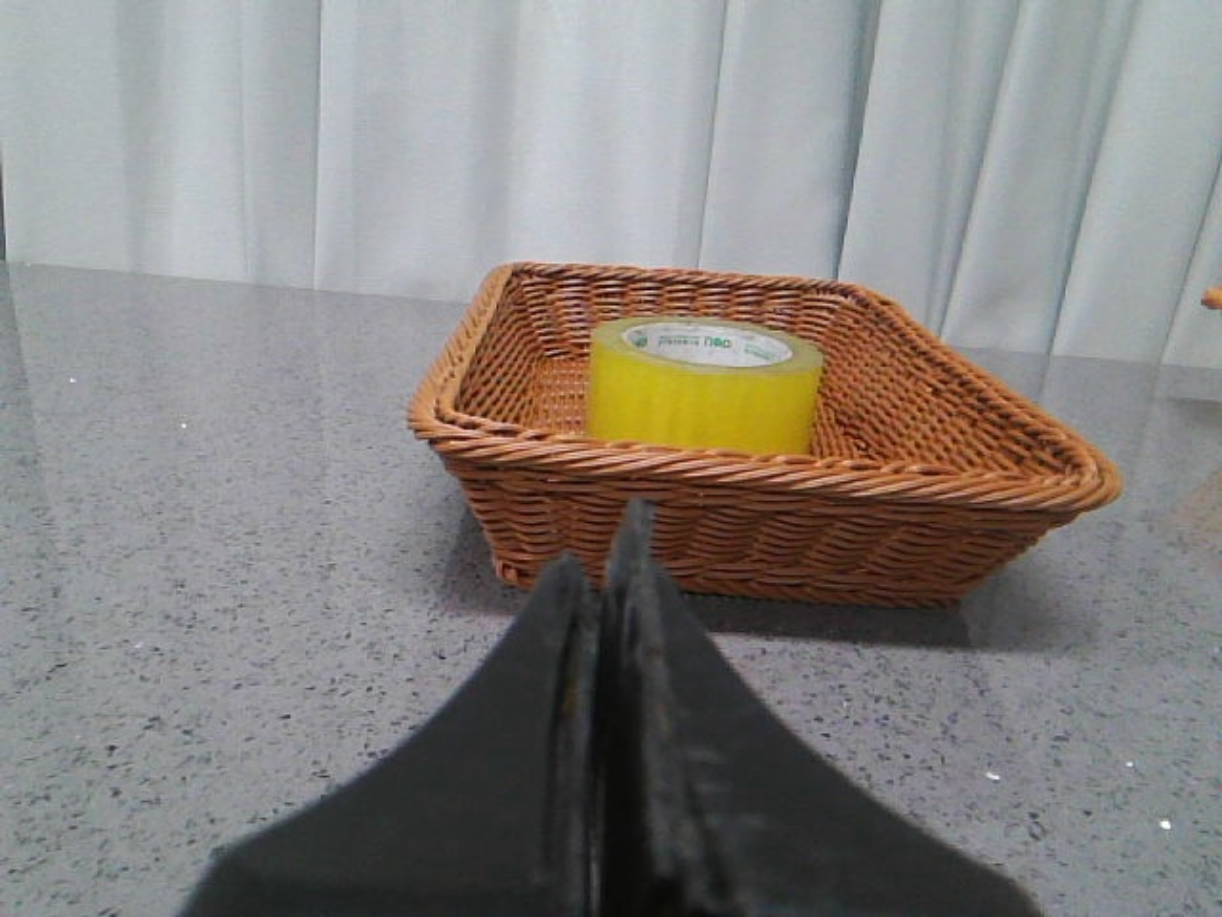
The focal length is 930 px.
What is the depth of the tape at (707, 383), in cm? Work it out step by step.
Real span ≈ 10.3 cm
Edges: (590, 374), (817, 393)
Apparent span = √((817 − 590)² + (393 − 374)²) = 228 px
Distance = focal length × real span ÷ apparent span = 930 × 10.3 ÷ 228 = 42.0 cm
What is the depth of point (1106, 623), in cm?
35.2
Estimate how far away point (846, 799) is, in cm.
7.0
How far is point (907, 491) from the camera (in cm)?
29.1
